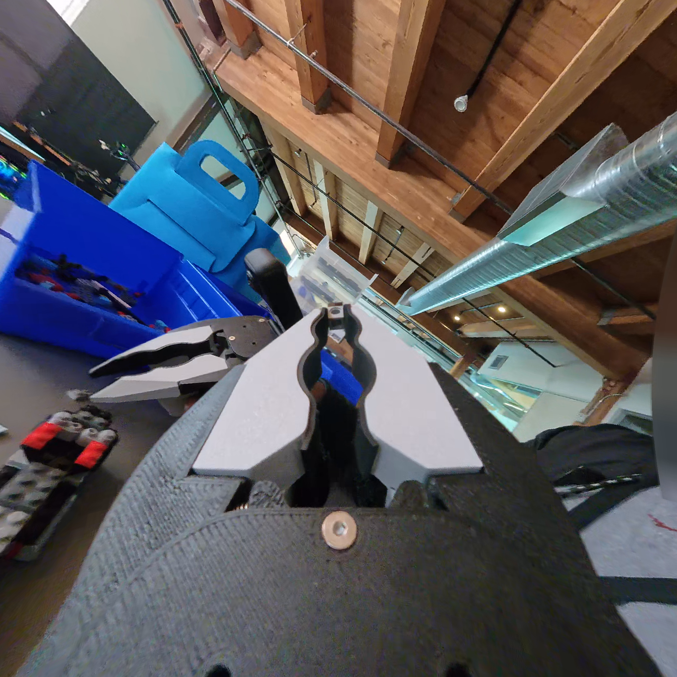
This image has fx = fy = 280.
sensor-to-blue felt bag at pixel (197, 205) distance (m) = 0.59
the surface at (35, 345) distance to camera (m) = 0.24
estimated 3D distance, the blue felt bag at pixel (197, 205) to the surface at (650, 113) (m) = 3.00
